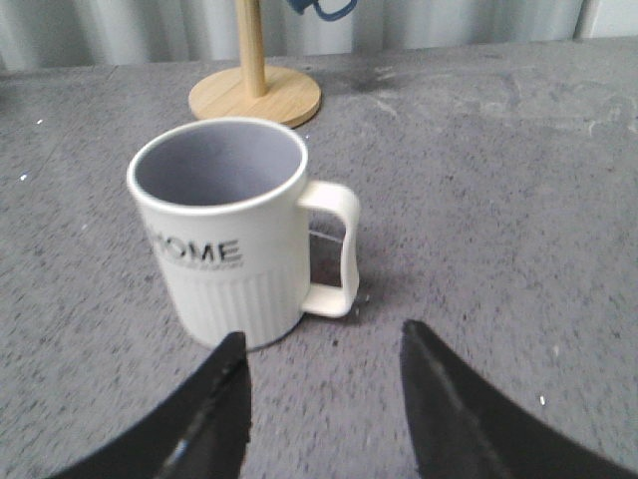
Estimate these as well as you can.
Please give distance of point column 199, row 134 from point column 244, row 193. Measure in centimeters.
4.0 cm
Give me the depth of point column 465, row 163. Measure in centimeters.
38.4 cm
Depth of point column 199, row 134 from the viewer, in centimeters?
24.4 cm
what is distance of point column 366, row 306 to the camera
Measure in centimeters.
27.5 cm
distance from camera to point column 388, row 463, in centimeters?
20.7 cm
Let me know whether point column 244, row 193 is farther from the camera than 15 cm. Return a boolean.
True
